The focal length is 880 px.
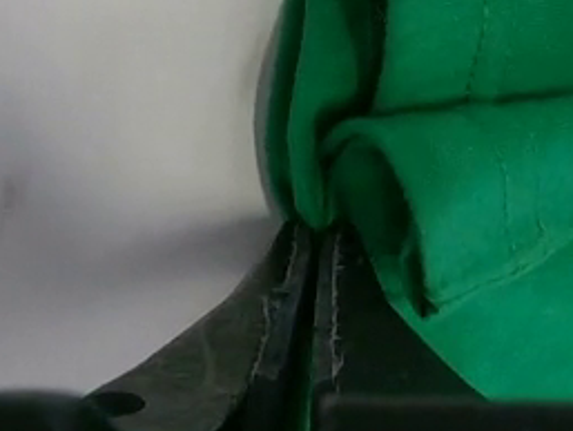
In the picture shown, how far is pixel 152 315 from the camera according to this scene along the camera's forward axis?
0.149 m

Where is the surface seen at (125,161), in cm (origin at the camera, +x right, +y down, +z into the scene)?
(-2.4, -0.8, 13.4)

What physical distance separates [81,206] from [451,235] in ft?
0.184

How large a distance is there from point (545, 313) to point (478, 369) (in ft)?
0.053

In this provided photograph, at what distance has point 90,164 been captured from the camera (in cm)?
13.2

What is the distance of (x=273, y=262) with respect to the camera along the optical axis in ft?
0.403

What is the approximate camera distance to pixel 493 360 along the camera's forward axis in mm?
162

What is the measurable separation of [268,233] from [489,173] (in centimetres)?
3.9

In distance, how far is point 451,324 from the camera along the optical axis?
15.6 centimetres

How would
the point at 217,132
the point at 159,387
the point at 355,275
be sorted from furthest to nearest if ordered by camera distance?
the point at 217,132
the point at 355,275
the point at 159,387

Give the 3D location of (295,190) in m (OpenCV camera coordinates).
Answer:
(0.002, -0.004, 0.140)

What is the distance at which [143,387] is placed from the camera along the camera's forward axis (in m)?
0.082

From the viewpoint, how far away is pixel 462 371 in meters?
0.160

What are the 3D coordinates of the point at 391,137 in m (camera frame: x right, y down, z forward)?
(0.016, -0.012, 0.131)

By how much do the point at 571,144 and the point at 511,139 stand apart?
12 millimetres

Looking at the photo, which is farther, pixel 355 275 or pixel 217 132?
pixel 217 132

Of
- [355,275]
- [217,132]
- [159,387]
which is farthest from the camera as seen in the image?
[217,132]

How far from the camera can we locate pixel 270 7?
130mm

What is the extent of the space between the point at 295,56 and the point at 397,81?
0.053ft

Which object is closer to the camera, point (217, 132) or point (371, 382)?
point (371, 382)

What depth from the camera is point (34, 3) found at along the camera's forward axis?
0.389 ft

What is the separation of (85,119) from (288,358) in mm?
55
